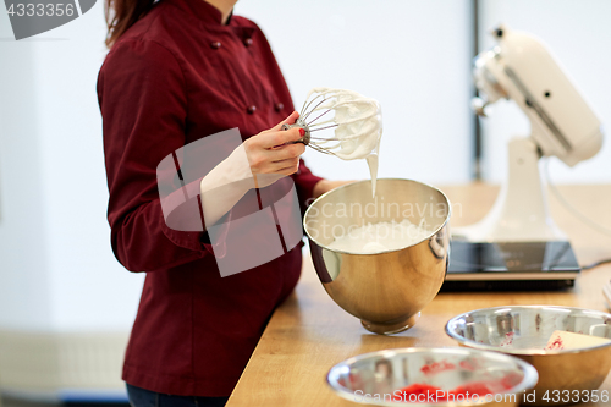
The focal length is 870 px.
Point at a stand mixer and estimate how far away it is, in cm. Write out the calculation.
Pixel: (524, 188)
Edges: (512, 279), (539, 42)
Apparent size = √((539 - 512)² + (279 - 42)²) = 239 px
Real size ≈ 44.9 cm
Distance from the camera = focal length · real size / apparent size = 870 · 44.9 / 239 = 163.4 cm
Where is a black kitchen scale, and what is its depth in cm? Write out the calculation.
Pixel: (511, 267)
Edges: (447, 269), (578, 265)
Apparent size = √((578 - 447)² + (269 - 265)²) = 131 px
Real size ≈ 21.9 cm
Distance from the camera = focal length · real size / apparent size = 870 · 21.9 / 131 = 145.4 cm
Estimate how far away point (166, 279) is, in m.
1.336
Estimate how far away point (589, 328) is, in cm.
115.1
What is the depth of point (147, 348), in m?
1.341
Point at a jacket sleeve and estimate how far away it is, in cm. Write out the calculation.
Pixel: (139, 153)
Edges: (137, 40), (152, 270)
Apparent size = √((152 - 137)² + (270 - 40)²) = 230 px
Real size ≈ 32.4 cm
Distance from the camera = focal length · real size / apparent size = 870 · 32.4 / 230 = 122.6 cm
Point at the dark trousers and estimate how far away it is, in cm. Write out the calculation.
Pixel: (169, 400)
Edges: (127, 395), (225, 402)
Apparent size = √((225 - 127)² + (402 - 395)²) = 98 px
Real size ≈ 15.1 cm
Distance from the camera = focal length · real size / apparent size = 870 · 15.1 / 98 = 134.1 cm
